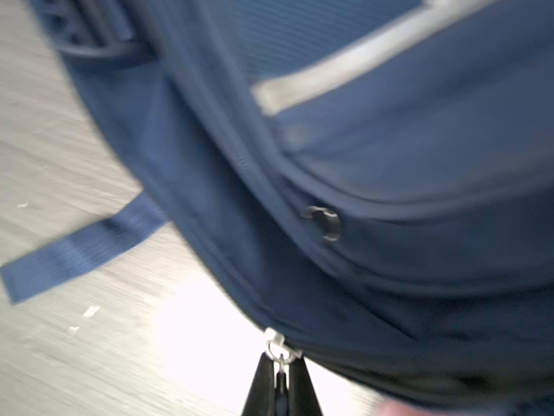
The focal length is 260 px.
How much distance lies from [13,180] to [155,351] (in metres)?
0.14

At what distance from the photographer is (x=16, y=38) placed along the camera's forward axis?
17.9 centimetres

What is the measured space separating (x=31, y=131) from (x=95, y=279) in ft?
0.33

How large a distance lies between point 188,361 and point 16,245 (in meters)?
0.14

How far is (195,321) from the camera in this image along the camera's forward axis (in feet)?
0.53

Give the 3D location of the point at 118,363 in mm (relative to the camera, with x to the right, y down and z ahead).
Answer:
(-102, 94, 170)

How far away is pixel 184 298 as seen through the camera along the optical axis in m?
0.16

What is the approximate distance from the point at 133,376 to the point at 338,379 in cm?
13.0

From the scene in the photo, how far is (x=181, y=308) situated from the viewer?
16.4 centimetres

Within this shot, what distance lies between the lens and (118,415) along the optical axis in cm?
17.1

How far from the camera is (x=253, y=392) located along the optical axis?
71 millimetres

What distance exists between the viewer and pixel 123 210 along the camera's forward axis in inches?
6.62

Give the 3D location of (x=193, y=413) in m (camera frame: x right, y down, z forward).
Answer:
(-0.052, 0.121, 0.163)

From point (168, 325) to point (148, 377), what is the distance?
35 mm

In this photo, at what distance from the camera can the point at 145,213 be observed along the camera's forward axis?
0.17 m

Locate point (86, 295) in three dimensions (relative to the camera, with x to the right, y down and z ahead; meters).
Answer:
(-0.124, 0.053, 0.173)

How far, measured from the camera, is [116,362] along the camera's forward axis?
170 mm

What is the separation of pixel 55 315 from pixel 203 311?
10.3cm
